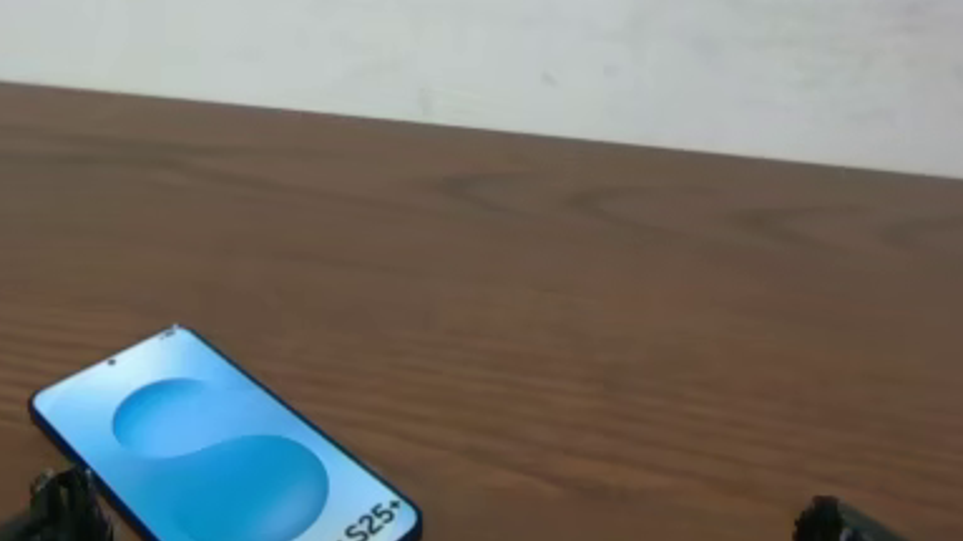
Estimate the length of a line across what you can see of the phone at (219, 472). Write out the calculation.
True size ≈ 7.4 cm
Edges: (147, 540), (289, 408)
Apparent size = √((289 − 147)² + (540 − 408)²) = 194 px
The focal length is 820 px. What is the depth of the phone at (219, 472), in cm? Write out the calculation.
Distance from the camera = focal length × true size / apparent size = 820 × 7.4 / 194 = 31.3 cm
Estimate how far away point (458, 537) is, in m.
0.297
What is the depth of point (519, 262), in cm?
45.9
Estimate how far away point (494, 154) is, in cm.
57.9
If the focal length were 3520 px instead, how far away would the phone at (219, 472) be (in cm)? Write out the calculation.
Distance from the camera = focal length × true size / apparent size = 3520 × 7.4 / 194 = 134.3 cm
